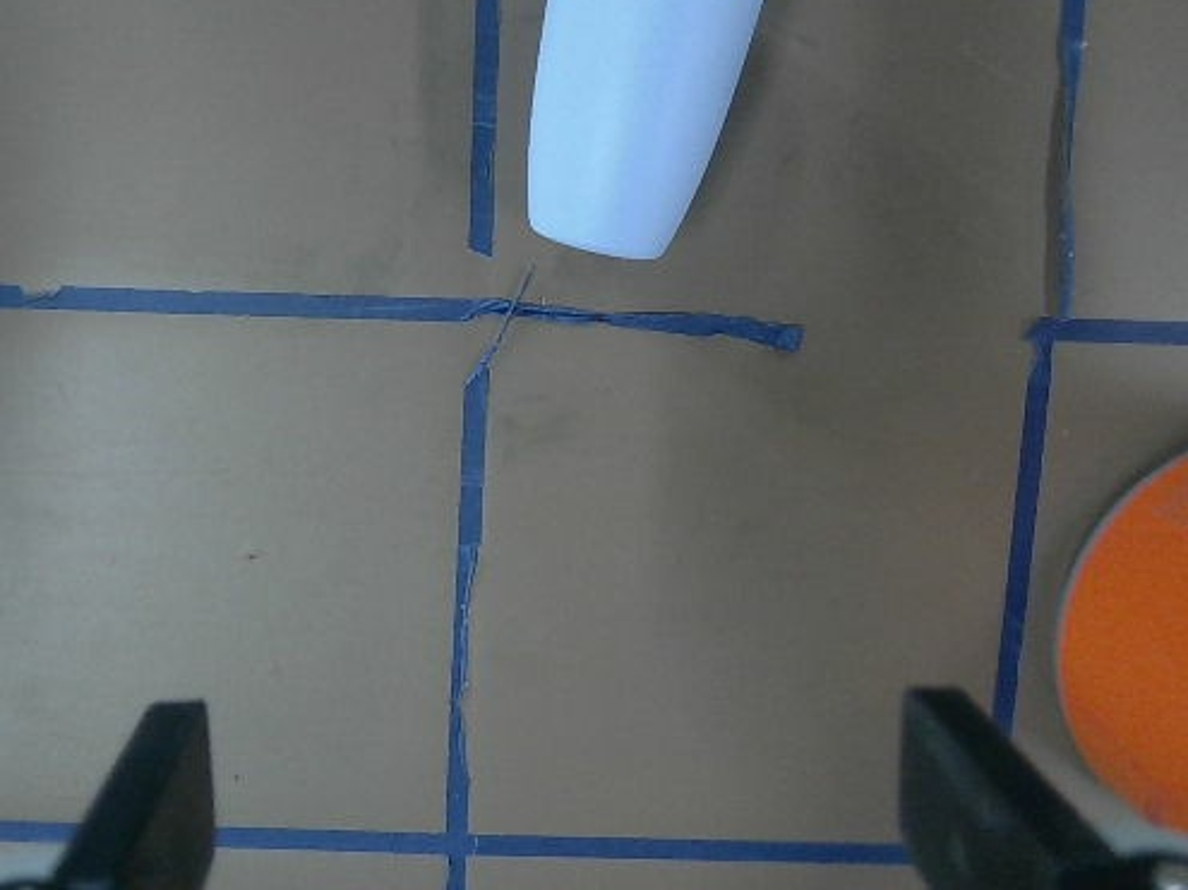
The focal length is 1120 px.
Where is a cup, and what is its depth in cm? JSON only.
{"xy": [649, 27], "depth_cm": 38.5}
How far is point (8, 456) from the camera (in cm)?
47.0
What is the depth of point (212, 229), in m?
0.461
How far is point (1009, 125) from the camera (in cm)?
45.8
